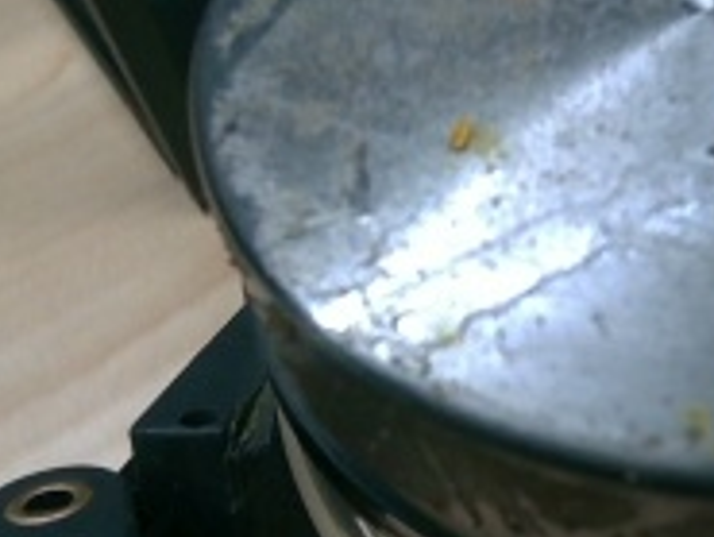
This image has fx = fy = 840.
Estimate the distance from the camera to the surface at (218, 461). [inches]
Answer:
3 inches.
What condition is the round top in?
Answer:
Worn and stained
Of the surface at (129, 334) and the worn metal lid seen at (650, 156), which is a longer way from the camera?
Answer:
The surface at (129, 334).
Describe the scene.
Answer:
A blurry close-up shows a round, silvery metallic top with a dark rim, scuffs and small yellowish spots, catching a bright glare. Black parts, one with a metal-ringed hole, sit at the lower left. Behind them is a pale wood-grain surface.
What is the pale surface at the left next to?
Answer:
The pale wood-grain surface is next to a round object and some black parts.
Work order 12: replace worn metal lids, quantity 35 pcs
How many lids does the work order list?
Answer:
35 pcs
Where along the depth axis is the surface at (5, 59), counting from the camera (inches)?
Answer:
11 inches.
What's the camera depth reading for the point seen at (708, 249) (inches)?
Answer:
2 inches.
